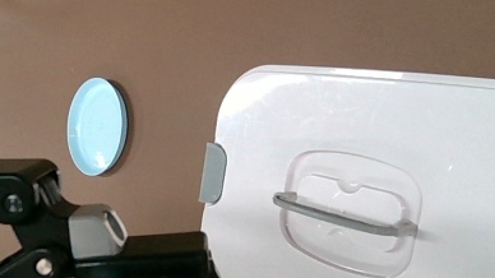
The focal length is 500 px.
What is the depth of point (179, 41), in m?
0.80
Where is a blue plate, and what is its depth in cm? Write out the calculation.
Position in the image: (98, 119)
Endpoints: (97, 78), (97, 174)
Apparent size = 174 - 78 = 96 px
True size ≈ 17.9 cm
Depth = focal length · true size / apparent size = 500 · 17.9 / 96 = 93.2 cm
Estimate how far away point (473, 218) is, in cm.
34.5
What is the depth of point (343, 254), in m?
0.41
